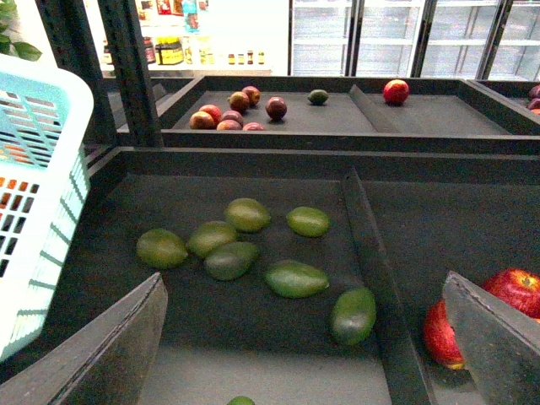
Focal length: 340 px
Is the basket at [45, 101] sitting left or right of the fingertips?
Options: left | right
left
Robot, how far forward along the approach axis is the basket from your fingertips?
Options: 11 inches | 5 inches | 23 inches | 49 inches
11 inches
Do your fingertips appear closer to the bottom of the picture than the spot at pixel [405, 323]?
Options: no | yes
no
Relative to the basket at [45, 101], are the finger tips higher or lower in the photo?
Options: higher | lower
lower
